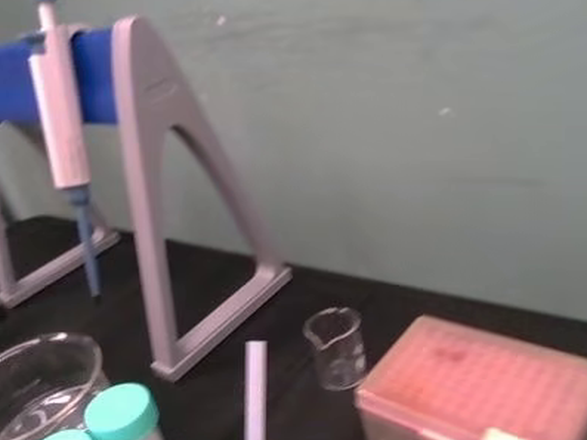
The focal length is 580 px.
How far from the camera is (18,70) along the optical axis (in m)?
0.514

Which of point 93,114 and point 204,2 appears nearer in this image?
point 93,114

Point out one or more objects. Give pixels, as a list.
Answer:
- stirring rod (253, 424)

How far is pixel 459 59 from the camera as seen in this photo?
0.674 metres

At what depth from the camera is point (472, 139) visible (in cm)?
71.2

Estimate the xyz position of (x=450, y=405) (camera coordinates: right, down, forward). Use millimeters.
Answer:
(88, 105, 329)

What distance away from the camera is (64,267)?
67.8cm

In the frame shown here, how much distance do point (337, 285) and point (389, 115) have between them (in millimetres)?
295

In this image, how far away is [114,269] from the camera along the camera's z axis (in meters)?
0.664

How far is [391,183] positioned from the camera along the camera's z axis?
0.807 metres

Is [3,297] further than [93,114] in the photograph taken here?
Yes

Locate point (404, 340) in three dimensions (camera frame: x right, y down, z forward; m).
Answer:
(0.071, 0.078, 0.380)

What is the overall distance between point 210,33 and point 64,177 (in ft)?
1.551

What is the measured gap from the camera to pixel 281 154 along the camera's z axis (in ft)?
2.936

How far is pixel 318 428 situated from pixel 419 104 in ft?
1.491

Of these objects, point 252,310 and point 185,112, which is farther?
point 252,310

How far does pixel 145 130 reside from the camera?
418 millimetres

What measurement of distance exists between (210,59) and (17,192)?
97.2 cm
